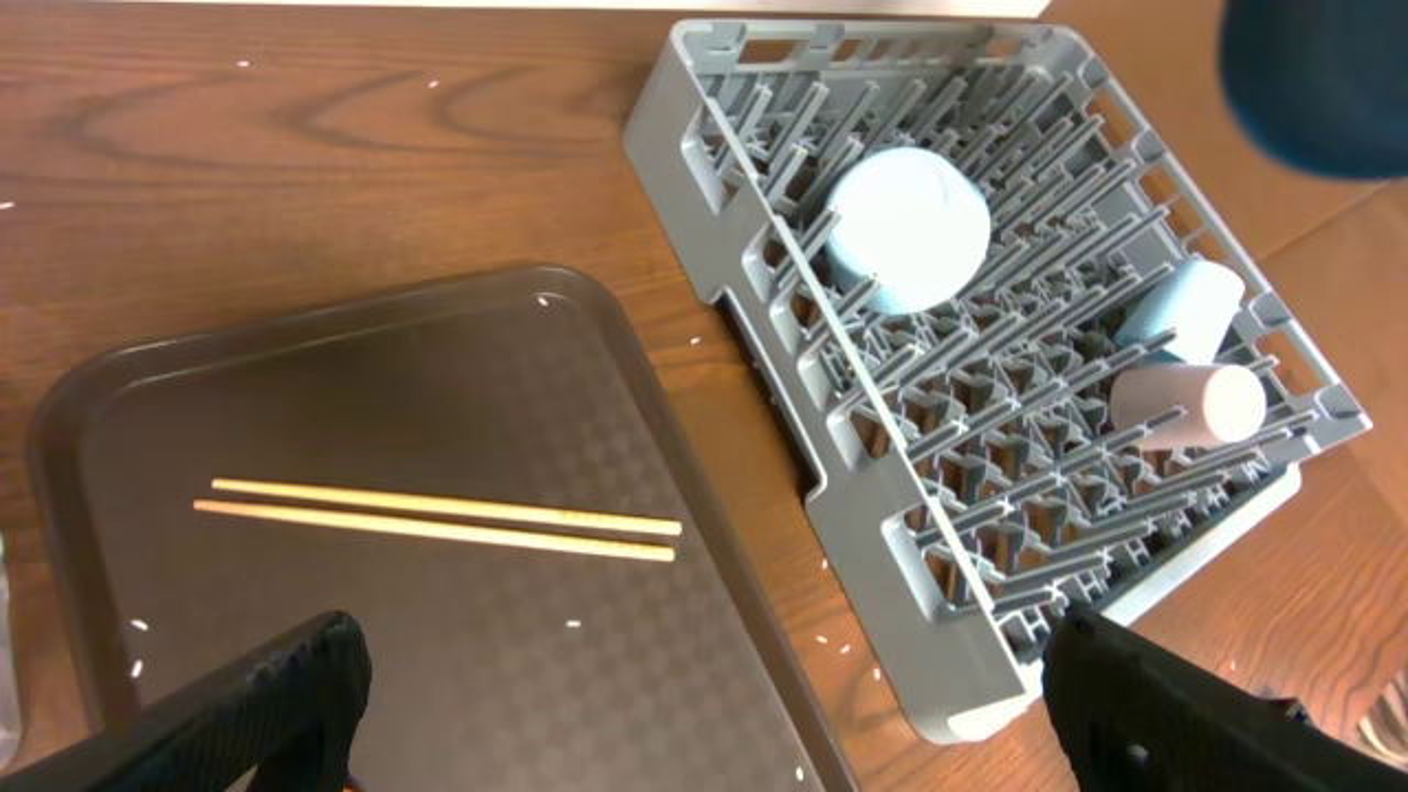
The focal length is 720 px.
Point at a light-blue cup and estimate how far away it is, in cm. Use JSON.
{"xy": [1175, 309], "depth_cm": 58.7}
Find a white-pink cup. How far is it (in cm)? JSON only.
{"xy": [1191, 401], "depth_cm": 52.6}
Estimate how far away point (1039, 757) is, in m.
0.457
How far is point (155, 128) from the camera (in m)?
0.415
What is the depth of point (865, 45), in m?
0.592
